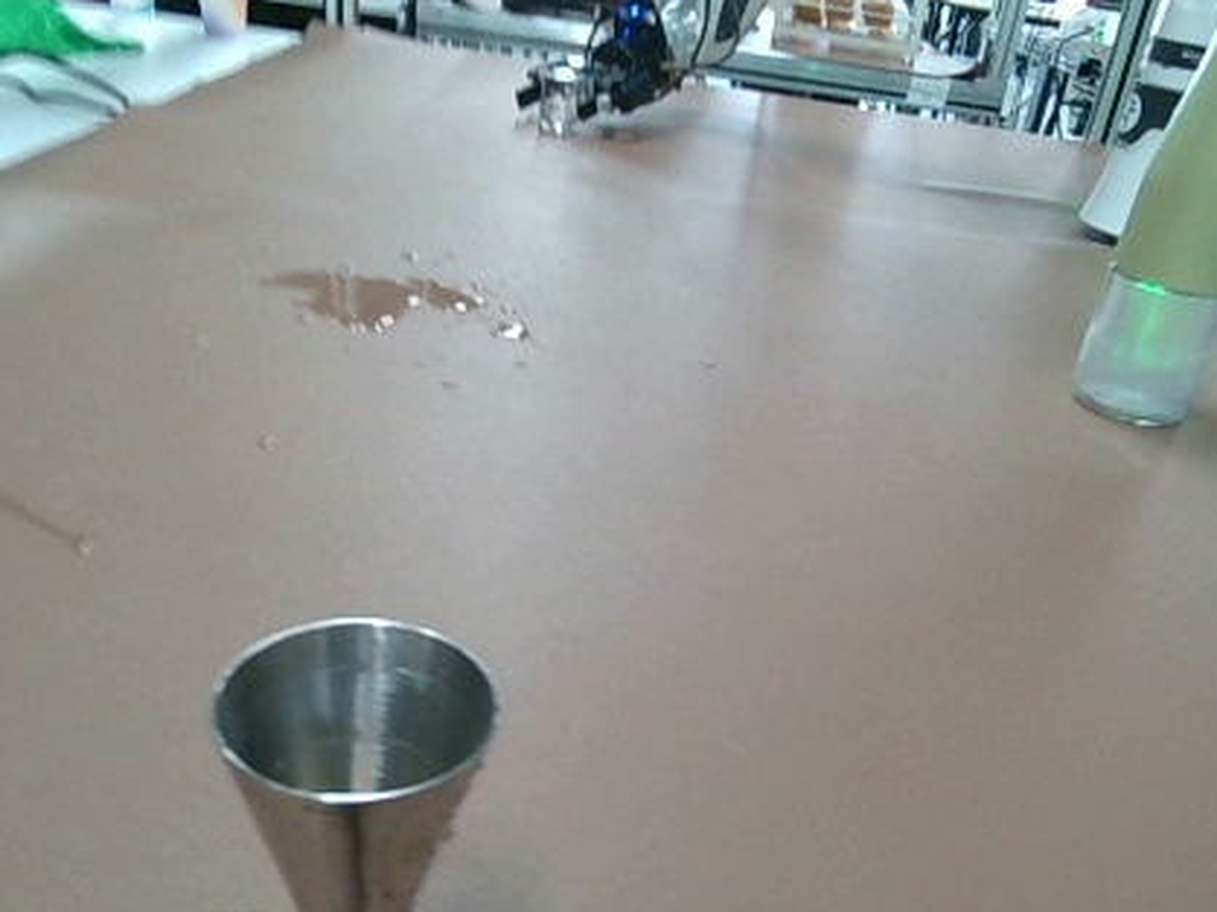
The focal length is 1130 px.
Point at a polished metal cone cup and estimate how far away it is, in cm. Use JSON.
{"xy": [350, 724], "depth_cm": 21.3}
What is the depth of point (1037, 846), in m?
0.355
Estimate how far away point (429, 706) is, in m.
0.211
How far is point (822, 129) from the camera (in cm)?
148.8
